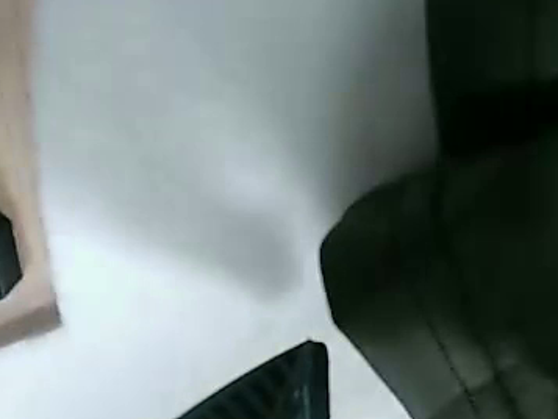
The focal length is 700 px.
Between the surface at column 63, row 327 and the surface at column 363, row 149, which is further from where the shot was taken? Return JSON. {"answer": "surface at column 63, row 327"}
Depth of the surface at column 490, row 252 from the viewer? Use millimeters. No need to be exact. Return JSON. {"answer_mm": 124}
Say the depth of the surface at column 400, row 410. Use millimeters. No need to be exact. Return JSON. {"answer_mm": 142}
Along the viewing direction, how far away is the surface at column 469, row 241? Use millimeters. No need to be exact. Return JSON. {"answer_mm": 124}
What is the distance between the camera and the surface at column 136, row 10? Use millimeters. No need to be exact. Return JSON. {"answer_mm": 113}
Looking at this photo, what's the depth of the surface at column 199, row 152? Use millimeters. No need to be exact. Return JSON. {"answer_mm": 122}
